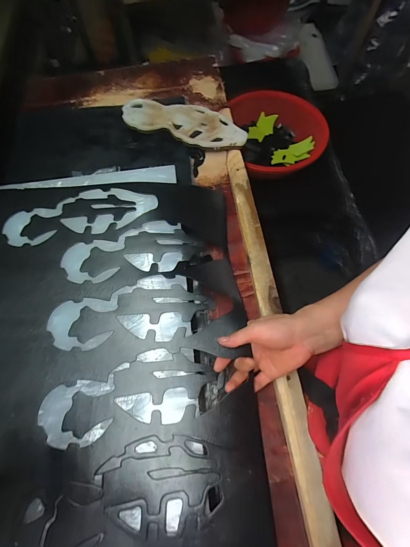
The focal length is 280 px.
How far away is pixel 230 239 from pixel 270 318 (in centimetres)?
18.5

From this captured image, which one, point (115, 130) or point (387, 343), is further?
point (115, 130)

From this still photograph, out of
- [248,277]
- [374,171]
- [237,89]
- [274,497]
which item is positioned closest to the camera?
[274,497]

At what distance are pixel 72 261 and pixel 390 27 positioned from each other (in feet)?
5.969

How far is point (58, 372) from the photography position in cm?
39.2

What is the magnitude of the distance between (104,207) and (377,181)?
1.587 meters

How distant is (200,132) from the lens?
1.870 ft

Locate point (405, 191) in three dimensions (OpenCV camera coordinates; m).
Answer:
(1.061, -0.455, 1.597)

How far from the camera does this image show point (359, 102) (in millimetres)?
1491

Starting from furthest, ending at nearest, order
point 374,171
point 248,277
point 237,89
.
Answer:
1. point 374,171
2. point 237,89
3. point 248,277

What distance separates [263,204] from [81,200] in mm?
763

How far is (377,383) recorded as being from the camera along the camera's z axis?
24.6 cm

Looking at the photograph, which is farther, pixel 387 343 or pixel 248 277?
pixel 248 277

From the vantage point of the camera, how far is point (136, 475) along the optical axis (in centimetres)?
35.6

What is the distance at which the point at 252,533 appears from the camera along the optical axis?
1.148ft

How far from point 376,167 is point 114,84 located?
141.7 cm

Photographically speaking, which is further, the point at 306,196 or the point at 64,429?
the point at 306,196

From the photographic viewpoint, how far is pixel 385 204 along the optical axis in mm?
1635

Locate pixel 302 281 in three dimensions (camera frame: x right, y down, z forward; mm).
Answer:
(438, 24, 1376)

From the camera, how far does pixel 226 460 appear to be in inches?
14.44

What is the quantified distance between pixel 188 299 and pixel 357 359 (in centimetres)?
22.5

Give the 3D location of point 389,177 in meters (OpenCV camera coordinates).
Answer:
(0.963, -0.523, 1.560)

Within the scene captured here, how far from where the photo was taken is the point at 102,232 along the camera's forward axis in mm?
468
